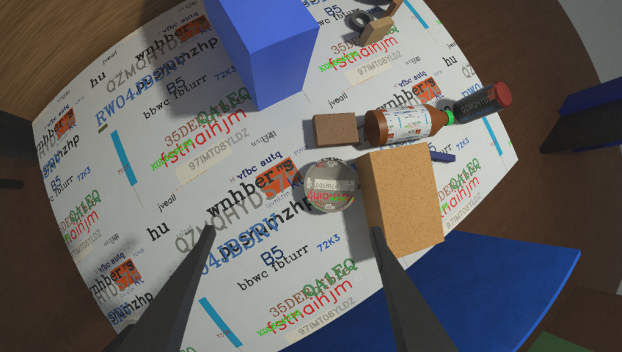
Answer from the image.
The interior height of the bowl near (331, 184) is 2.6 centimeters.
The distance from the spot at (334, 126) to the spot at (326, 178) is 8.7 centimeters.
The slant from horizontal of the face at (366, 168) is 90 degrees.
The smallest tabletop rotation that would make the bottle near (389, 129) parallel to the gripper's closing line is 12 degrees.
